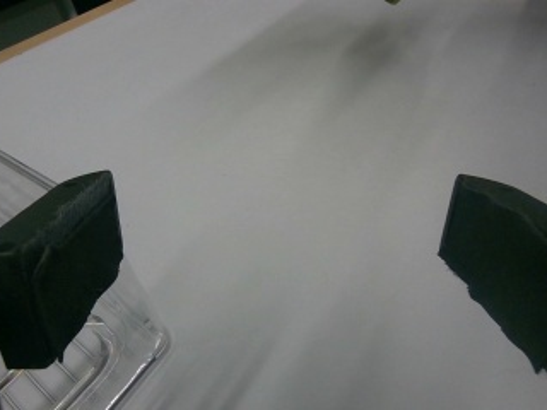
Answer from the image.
range the point at (x=137, y=171) to the point at (x=409, y=342) (inches) = 7.3
measured depth of the point at (x=137, y=171) (inches) = 9.4
distance from camera to the point at (x=50, y=245) (inches) = 2.6
the point at (x=409, y=342) z distance from camera (inches) = 6.0
the point at (x=375, y=282) range from camera (inches) = 6.8
camera range to the point at (x=219, y=308) (inches) = 6.6
